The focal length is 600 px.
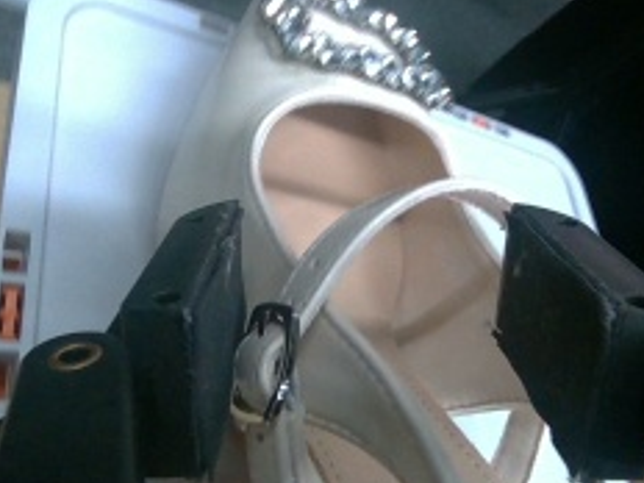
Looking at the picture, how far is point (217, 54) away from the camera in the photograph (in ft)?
0.606

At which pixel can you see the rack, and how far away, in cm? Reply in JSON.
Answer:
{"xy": [84, 81], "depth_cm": 15.4}

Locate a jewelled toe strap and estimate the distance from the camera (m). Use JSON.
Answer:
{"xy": [351, 23], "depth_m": 0.168}

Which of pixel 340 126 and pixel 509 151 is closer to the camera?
pixel 340 126

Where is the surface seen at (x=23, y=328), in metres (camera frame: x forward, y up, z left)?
(0.123, -0.018, 0.061)

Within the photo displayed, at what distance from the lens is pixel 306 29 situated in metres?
0.157

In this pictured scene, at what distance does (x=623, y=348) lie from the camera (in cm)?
7.4

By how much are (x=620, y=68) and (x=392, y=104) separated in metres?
1.195

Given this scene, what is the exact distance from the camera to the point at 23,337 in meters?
0.122

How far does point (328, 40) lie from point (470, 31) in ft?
6.103

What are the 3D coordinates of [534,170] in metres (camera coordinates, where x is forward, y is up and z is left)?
(0.269, 0.032, -0.095)

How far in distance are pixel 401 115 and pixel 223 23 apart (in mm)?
69

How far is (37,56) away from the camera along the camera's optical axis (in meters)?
0.149

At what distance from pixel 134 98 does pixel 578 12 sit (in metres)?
1.331

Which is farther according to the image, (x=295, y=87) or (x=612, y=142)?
(x=612, y=142)

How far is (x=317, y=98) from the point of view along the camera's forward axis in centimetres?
14.5

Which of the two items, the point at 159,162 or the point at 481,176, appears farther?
the point at 481,176

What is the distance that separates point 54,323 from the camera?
0.127 m

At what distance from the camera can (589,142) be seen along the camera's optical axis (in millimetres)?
1225
